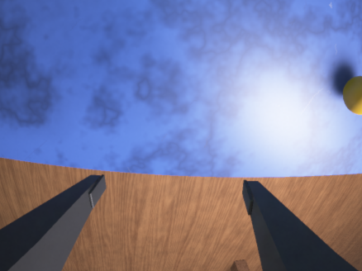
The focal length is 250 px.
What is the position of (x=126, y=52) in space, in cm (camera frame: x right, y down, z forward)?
(-3.0, -4.4, 12.8)

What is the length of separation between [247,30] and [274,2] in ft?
0.081

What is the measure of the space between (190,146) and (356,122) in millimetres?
148

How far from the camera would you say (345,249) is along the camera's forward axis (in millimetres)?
1780

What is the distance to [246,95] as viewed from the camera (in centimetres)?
15.2

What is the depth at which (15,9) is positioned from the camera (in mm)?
104

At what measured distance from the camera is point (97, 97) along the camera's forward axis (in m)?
0.138

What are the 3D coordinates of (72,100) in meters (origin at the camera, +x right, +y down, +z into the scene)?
(-0.064, -0.020, 0.137)

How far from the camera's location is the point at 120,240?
1.145 meters

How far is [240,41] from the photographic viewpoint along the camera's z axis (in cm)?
13.3

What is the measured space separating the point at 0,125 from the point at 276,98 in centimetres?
18.5

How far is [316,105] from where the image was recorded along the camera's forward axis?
6.46 inches

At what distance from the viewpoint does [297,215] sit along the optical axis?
1276mm

